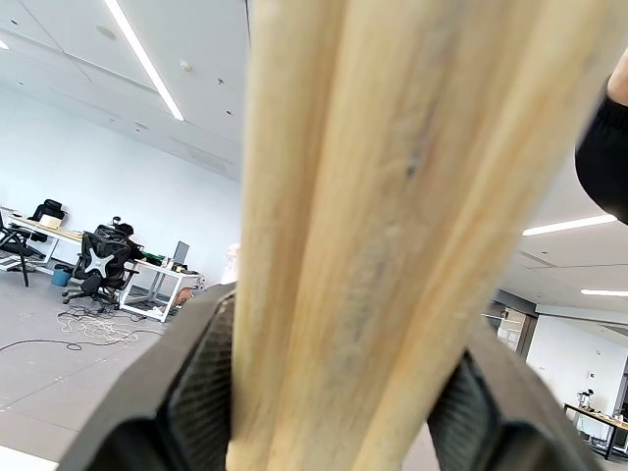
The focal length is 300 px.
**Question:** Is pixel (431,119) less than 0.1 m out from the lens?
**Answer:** yes

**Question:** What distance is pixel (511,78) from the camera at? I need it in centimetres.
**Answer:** Close to 4 cm.

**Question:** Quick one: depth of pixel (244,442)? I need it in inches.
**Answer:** The depth is 3 in.

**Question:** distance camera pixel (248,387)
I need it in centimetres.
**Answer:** I'd estimate 7 cm.

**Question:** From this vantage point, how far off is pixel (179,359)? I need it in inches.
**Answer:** It's 2 in away.

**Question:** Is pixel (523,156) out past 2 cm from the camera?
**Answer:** yes

